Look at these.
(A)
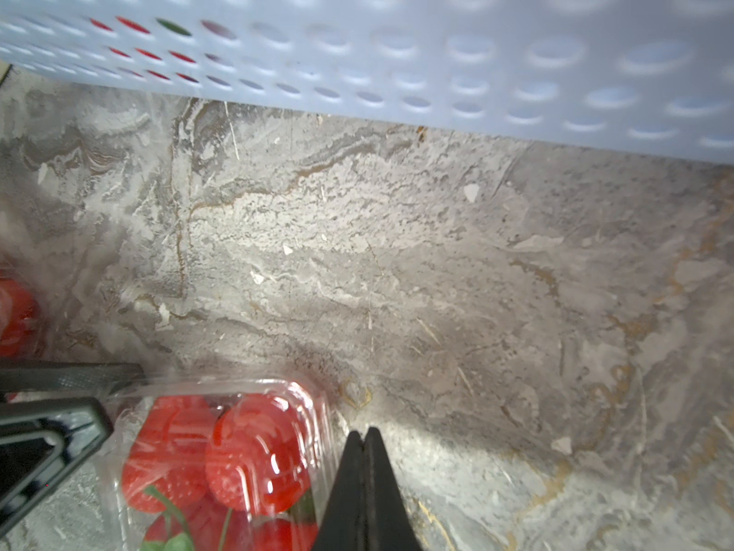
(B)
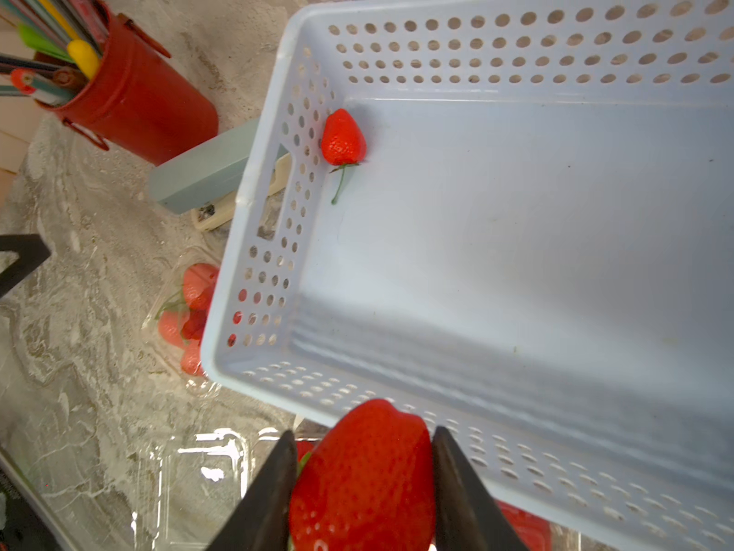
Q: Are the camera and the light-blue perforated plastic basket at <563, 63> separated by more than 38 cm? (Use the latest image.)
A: No
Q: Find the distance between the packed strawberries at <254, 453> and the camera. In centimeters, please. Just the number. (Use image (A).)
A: 11
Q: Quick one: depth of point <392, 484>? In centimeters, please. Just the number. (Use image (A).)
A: 7
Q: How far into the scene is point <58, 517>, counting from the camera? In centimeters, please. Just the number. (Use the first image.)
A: 20
